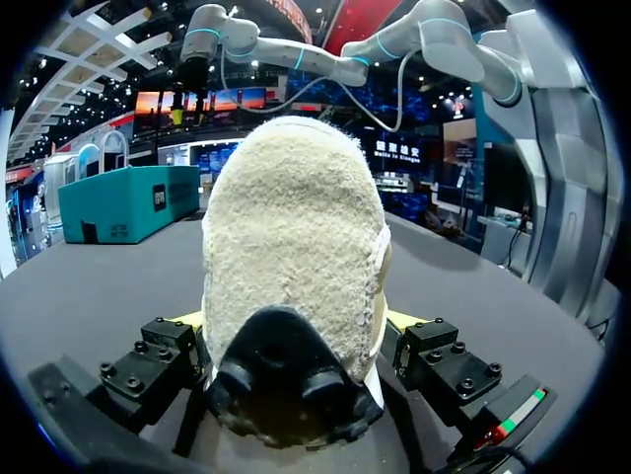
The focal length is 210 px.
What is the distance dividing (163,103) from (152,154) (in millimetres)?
1410

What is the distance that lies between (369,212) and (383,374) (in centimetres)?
9.8

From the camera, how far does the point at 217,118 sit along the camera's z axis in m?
4.176

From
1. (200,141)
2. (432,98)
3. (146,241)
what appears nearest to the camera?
(146,241)

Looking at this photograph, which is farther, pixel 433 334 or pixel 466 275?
pixel 466 275

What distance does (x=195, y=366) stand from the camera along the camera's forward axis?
6.2 centimetres

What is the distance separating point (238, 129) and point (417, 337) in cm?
539.3

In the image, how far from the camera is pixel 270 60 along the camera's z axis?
1.523 ft

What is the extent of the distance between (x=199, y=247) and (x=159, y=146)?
5672 millimetres

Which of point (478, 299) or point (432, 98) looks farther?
point (432, 98)

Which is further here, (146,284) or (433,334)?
(146,284)

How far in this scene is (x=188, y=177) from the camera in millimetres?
512

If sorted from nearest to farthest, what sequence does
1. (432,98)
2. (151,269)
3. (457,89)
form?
(151,269)
(457,89)
(432,98)

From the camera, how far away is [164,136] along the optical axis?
3.908 m

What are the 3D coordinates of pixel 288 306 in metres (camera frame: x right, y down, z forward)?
(-0.005, 0.018, 0.052)

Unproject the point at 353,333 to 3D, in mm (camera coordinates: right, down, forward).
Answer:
(12, 27, 54)

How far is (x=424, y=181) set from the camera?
2.593 m

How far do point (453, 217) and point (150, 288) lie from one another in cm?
371.0

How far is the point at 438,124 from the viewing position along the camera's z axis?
310.0 cm

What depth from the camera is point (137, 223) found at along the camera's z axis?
28.5 centimetres

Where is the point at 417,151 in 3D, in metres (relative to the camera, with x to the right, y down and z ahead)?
(1.487, -1.164, 2.419)

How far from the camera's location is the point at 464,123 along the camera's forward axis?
2433 millimetres

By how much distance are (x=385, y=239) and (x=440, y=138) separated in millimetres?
4188
